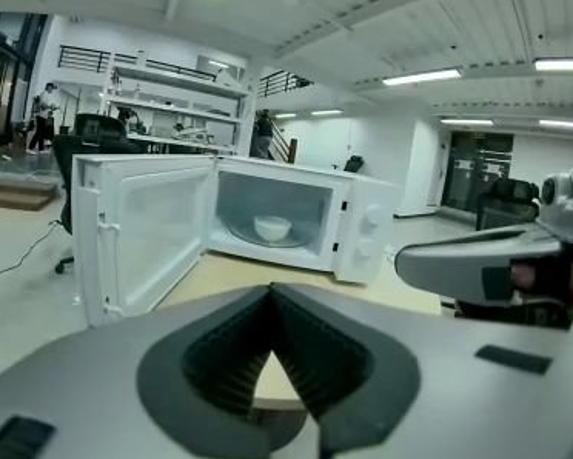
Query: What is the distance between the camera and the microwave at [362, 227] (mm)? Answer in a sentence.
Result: In camera coordinates, the microwave at [362, 227] has a depth of 532 mm.
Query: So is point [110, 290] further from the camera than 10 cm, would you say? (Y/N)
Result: Y.
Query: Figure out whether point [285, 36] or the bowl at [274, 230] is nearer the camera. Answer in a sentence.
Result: The nearer to the camera, of the bowl at [274, 230] and point [285, 36], is the bowl at [274, 230].
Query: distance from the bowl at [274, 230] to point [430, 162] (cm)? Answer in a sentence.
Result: The Euclidean distance from the bowl at [274, 230] to point [430, 162] measures 634.1 cm.
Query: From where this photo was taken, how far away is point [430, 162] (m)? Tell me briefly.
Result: Point [430, 162] lies at roughly 5.423 m from the camera.
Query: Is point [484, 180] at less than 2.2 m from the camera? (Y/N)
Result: N.
